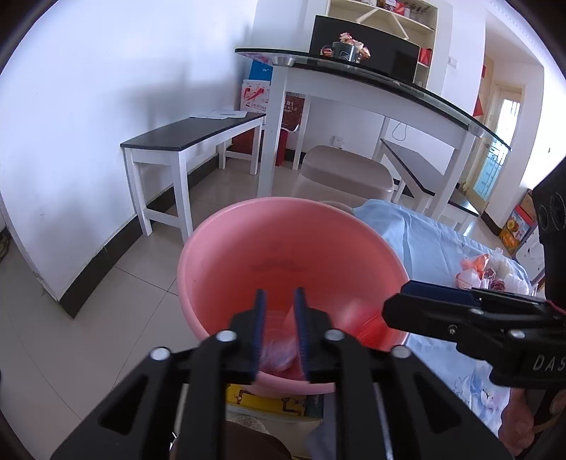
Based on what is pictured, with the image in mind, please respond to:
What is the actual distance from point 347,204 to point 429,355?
0.432 m

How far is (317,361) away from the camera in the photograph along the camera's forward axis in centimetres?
6.9

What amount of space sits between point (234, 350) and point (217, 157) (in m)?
1.654

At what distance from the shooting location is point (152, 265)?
0.782 meters

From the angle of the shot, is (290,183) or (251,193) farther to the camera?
(290,183)

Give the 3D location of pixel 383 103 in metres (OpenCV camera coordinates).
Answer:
(0.280, -0.374, 0.464)

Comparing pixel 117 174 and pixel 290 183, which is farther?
pixel 290 183

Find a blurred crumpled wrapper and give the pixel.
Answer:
[279, 350]

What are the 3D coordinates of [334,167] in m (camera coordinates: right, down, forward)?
(0.142, -0.195, 0.555)

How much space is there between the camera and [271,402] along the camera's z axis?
279 mm

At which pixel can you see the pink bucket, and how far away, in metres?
[226, 247], 0.255 metres

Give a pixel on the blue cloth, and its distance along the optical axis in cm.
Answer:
(425, 243), 31.8 cm

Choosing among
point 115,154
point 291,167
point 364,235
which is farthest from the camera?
point 291,167

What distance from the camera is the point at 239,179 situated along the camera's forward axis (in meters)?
1.487

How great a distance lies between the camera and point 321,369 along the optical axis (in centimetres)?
6.5

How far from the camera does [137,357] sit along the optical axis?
0.501 meters

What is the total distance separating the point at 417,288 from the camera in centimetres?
12.4

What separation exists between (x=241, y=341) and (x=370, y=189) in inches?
20.78

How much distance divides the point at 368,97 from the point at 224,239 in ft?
1.762

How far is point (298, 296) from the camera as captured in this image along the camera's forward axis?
111 millimetres
